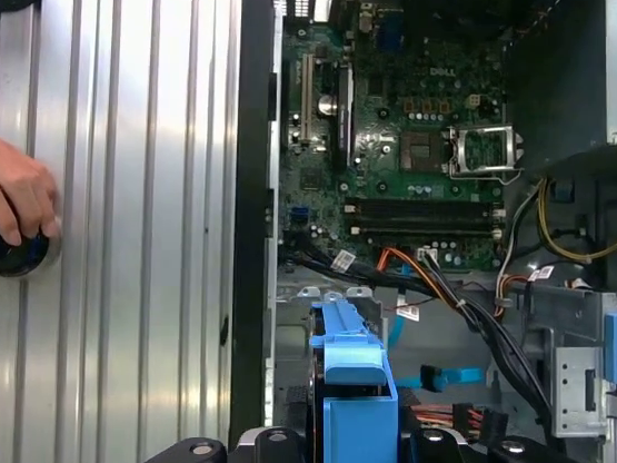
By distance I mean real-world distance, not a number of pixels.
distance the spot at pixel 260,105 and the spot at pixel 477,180 Around 0.260 meters
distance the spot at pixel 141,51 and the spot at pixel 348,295 Around 0.346 meters
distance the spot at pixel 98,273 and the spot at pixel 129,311 Around 0.049 meters
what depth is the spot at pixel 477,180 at Around 0.443 meters
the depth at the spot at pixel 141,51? Around 0.460 meters
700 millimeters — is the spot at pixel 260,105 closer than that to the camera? Yes
